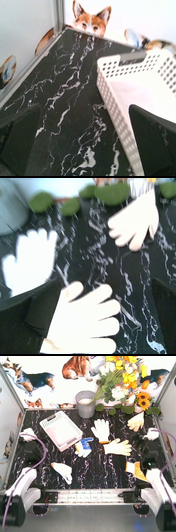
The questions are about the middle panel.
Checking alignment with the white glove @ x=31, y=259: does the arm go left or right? Left
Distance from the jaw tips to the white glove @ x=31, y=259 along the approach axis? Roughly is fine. 0.19 m
